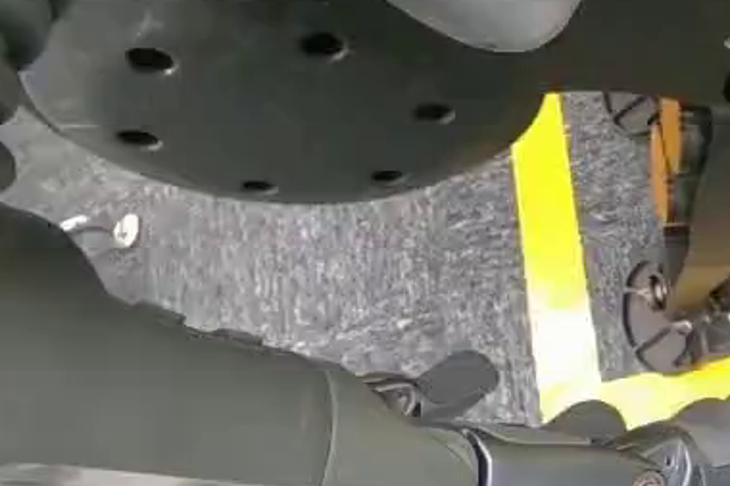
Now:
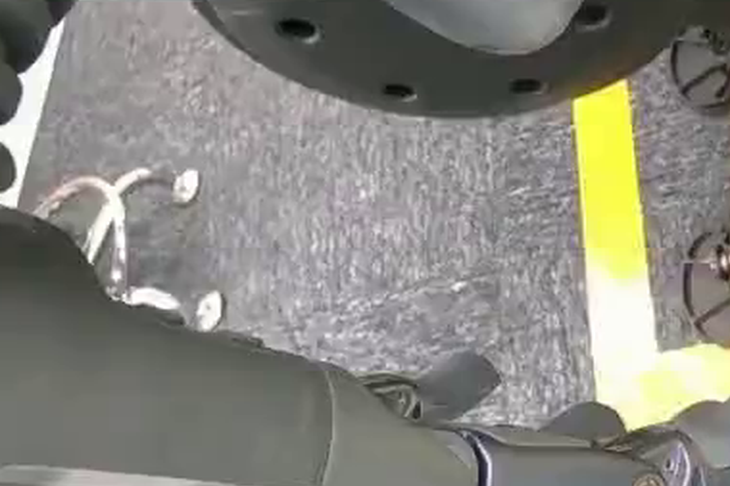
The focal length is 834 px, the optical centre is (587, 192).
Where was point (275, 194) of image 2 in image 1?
[217, 237]
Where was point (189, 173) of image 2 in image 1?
[129, 218]
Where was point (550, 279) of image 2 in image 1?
[493, 312]
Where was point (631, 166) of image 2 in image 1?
[568, 196]
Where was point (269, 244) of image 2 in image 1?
[212, 288]
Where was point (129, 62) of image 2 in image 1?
hidden
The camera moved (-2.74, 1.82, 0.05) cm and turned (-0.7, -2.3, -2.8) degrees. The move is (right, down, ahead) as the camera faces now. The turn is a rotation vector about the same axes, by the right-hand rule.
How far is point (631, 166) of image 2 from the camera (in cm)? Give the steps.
Match in image 1: (568, 196)
Lens distortion: small
With the camera's turn undone = (568, 196) rotated by (0.7, 2.3, 2.8) degrees = (602, 186)
Shift in x = 602 - 631 = -29 px
Pixels from centre = 602 - 587 = 15 px
Depth = (focal length * move right - pixels from centre * move ahead) / shift = (834 * (-2.74) - 15 * 0.05) / (-29) = (-2285.16 - 0.75) / (-29) = -2285.91 / (-29) = 78.8 cm
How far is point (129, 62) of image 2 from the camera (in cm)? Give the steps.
Match in image 1: hidden, so can't triangulate
Depth ≈ 136.5 cm
